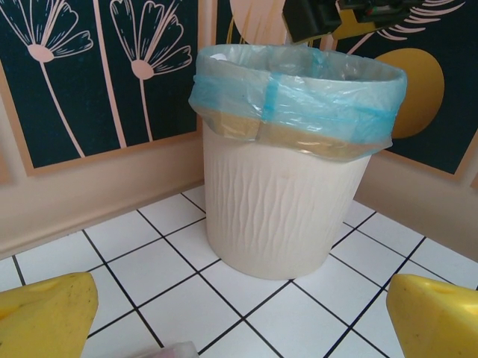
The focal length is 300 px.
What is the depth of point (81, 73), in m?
0.443
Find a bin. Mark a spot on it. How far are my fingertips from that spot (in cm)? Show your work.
Where the fingertips would meet: at (242, 288), depth: about 9.4 cm
Bin: at (297, 118), depth: about 29.2 cm
Forward = object depth - fingertip depth = 29.2 - 9.4 = 19.8 cm
Right of the fingertips: about 5.8 cm
Down from the fingertips: about -9.5 cm
Distance = sqrt(forward^2 + right^2 + down^2) = sqrt(19.8^2 + 5.8^2 + (-9.5)^2) = 22.7 cm
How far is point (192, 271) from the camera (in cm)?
44.6
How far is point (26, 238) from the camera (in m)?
0.476
